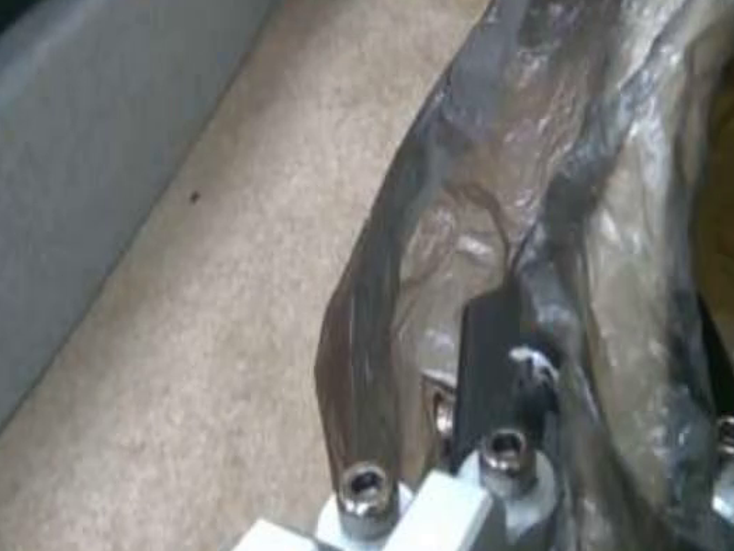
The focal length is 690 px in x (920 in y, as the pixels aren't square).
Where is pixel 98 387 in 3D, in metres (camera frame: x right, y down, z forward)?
(-0.202, 0.065, 0.560)

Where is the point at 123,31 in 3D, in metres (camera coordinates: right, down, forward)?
(-0.201, -0.154, 0.615)

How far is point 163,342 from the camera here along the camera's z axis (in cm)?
57.8

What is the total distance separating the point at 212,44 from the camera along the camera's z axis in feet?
2.414

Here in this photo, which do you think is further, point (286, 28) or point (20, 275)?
point (286, 28)

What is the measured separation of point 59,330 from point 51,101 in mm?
136

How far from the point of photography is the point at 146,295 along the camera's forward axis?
61.2 centimetres

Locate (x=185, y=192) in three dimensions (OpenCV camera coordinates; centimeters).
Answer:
(-16.8, -5.9, 68.3)

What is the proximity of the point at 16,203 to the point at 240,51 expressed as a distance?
1.029 ft

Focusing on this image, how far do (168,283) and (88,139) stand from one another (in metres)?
0.106

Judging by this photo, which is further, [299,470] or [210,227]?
[210,227]

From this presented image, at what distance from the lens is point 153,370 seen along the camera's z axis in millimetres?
564

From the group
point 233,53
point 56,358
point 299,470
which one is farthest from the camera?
point 233,53

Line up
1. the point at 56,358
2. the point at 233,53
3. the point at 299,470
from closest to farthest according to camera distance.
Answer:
the point at 299,470 < the point at 56,358 < the point at 233,53

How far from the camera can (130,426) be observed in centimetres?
53.5

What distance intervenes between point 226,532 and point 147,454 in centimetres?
8.3

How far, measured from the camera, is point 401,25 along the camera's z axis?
0.816 metres

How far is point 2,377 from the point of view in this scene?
21.64 inches

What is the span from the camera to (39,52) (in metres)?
0.542

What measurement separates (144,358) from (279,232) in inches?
5.51

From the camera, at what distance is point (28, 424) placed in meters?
0.550

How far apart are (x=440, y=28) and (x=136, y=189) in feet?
1.201
